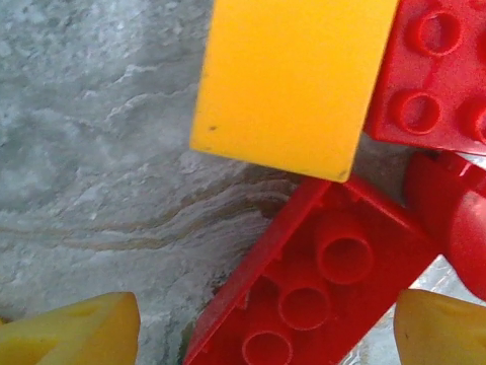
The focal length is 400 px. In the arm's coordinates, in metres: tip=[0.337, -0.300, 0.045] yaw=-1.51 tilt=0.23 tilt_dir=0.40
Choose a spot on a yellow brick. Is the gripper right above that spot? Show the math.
Yellow brick: pixel (302, 21)
Spot straight below the gripper: (266, 298)
Error right in the picture ≈ 0.007 m
Error up in the picture ≈ 0.064 m
Picture right, in the arm's axes = (cos(yaw), sin(yaw)) = (cos(-1.51), sin(-1.51)) = (0.061, -0.998)
Picture up, in the arm's axes = (-sin(yaw), cos(yaw)) = (0.998, 0.061)
Move = error right * picture right + error up * picture up = 0.007 * (0.061, -0.998) + 0.064 * (0.998, 0.061) = (0.064, -0.003) m
New position = tip + move = (0.337, -0.300) + (0.064, -0.003) = (0.401, -0.303) m
Distance to move = sqrt(0.064^2 + (-0.003)^2) = 0.064 m
Lined up (within 0.02 m)? 0.064 >= 0.02, so no
